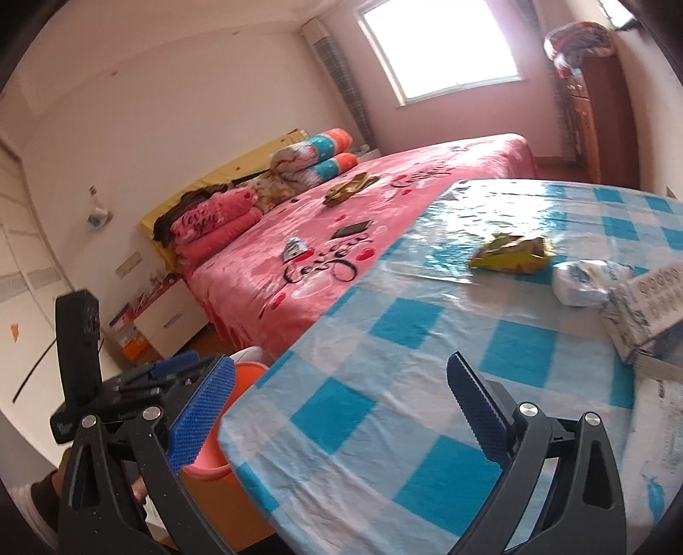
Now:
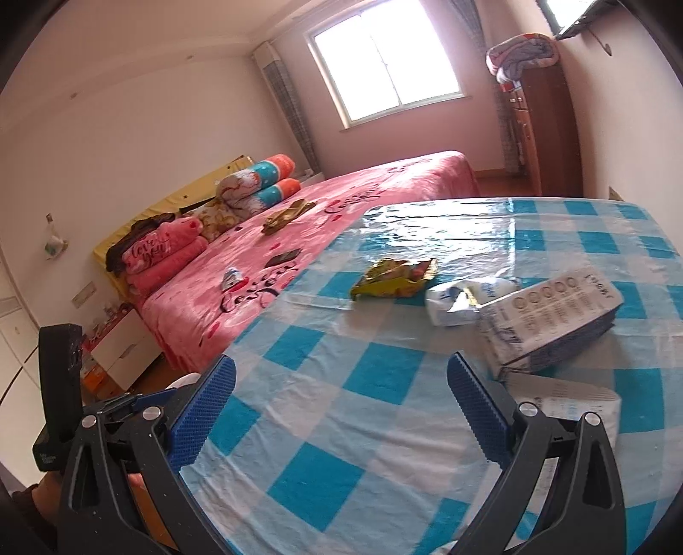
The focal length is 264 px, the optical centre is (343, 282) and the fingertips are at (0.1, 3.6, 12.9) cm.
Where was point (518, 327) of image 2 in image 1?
[645, 311]
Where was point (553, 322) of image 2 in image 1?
[667, 309]
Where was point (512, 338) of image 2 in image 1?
[642, 321]
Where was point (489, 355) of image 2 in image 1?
[616, 337]
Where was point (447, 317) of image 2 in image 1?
[575, 296]
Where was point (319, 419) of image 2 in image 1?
[455, 406]
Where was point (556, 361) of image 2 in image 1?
[668, 347]
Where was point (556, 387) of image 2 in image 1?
[669, 371]
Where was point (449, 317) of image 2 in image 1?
[577, 297]
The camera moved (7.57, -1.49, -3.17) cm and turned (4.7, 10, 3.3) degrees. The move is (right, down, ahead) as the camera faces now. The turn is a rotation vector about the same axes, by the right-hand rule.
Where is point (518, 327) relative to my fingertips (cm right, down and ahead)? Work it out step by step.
In image 1: (645, 311)
Lens distortion: too large to triangulate
Depth ≈ 15.6 cm
Right of the camera ≈ 12.4 cm
Down from the camera ≈ 3.2 cm
From the fingertips = (right, down, depth) − fingertips = (12.4, 3.2, 15.6) − (0.1, 3.6, 12.9) = (12.3, -0.4, 2.7) cm
Would the fingertips close on that exact spot? no
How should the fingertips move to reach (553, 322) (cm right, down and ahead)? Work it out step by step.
In image 1: (667, 309)
Lens distortion: too large to triangulate
Depth ≈ 14.4 cm
Right of the camera ≈ 15.1 cm
Down from the camera ≈ 2.9 cm
From the fingertips = (right, down, depth) − fingertips = (15.1, 2.9, 14.4) − (0.1, 3.6, 12.9) = (15.0, -0.7, 1.5) cm
Would the fingertips close on that exact spot? no
